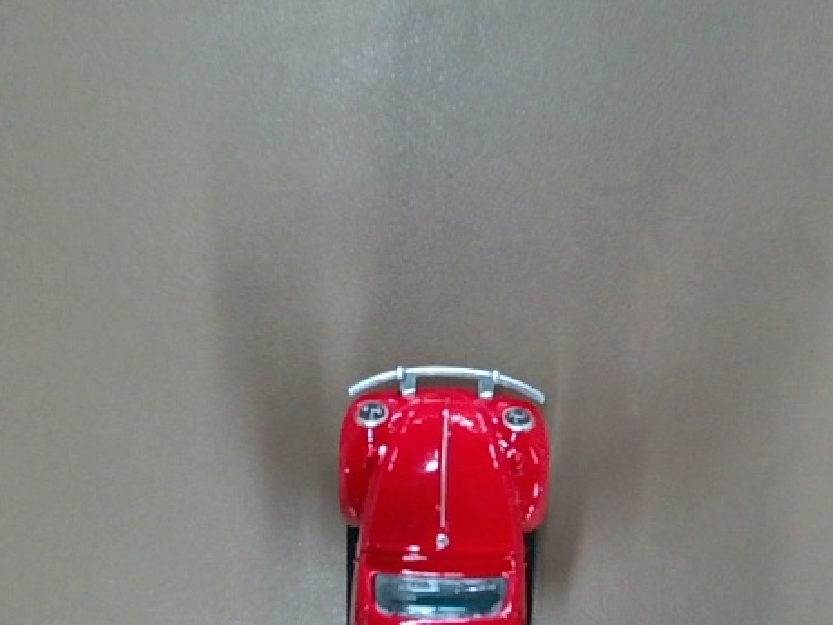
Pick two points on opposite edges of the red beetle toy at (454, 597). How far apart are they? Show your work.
True size ≈ 3.6 cm
Edges: (350, 597), (529, 597)
Apparent size = 529 - 350 = 179 px
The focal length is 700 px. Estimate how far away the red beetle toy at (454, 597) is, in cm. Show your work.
Distance = focal length * true size / apparent size = 700 * 3.6 / 179 = 14.1 cm
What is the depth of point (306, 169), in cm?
15.5
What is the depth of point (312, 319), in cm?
16.1
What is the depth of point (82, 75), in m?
0.151
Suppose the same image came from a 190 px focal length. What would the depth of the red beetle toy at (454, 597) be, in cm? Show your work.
Distance = focal length * true size / apparent size = 190 * 3.6 / 179 = 3.8 cm
